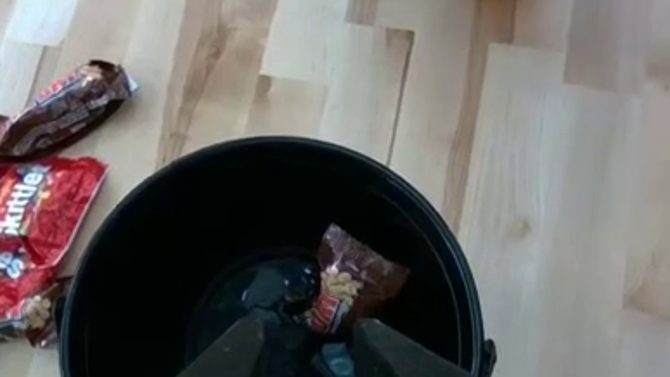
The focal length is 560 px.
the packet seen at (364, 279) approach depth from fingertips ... 0.124 metres
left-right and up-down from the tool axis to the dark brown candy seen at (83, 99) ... left 0.115 metres, up 0.023 metres
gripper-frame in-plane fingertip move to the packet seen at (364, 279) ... right 0.034 metres, down 0.041 metres
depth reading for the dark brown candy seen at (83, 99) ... 0.331 metres
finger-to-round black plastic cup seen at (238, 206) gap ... 0.152 metres
